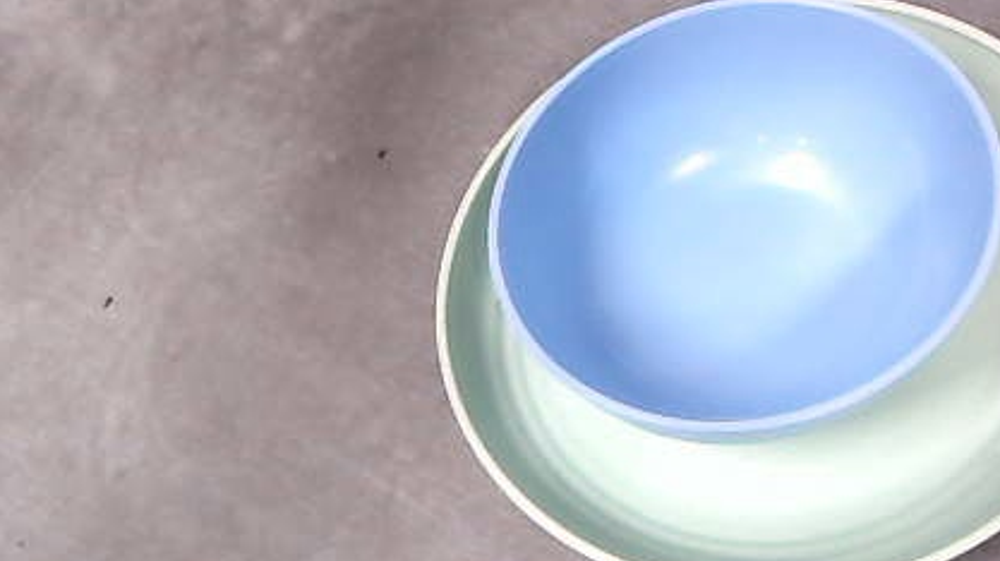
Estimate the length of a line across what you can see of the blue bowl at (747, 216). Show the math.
Actual span ≈ 13.3 cm
Edge pixels: (567, 376), (931, 49)
Span in pixels = √((931 − 567)² + (376 − 49)²) = 489 px
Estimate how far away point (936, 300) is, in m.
0.297
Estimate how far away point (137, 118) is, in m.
0.458
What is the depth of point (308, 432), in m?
0.377
